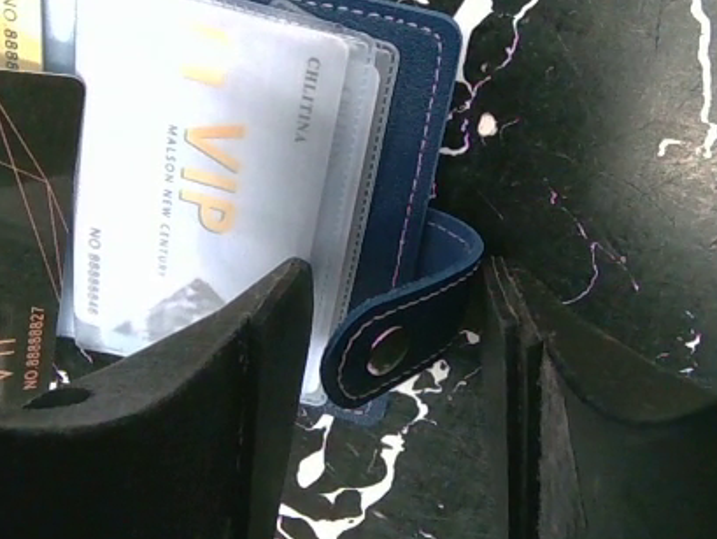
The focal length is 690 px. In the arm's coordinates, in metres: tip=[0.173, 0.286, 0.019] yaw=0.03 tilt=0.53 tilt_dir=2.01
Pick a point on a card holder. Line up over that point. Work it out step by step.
Card holder: at (414, 260)
Spot straight below the gripper: (395, 270)
Error right in the image: about 0.004 m
Error up in the image: about 0.002 m
Image right, in the arm's axes = (cos(yaw), sin(yaw)) = (cos(0.03), sin(0.03)) = (1.000, 0.030)
Image up, in the arm's axes = (-sin(yaw), cos(yaw)) = (-0.030, 1.000)
Move = error right * image right + error up * image up = 0.004 * (1.000, 0.030) + 0.002 * (-0.030, 1.000) = (0.004, 0.002) m
New position = tip + move = (0.173, 0.286) + (0.004, 0.002) = (0.177, 0.288) m
Distance to move = sqrt(0.004^2 + 0.002^2) = 0.004 m
Lined up before the move (within 0.02 m)? 0.004 < 0.02, so yes
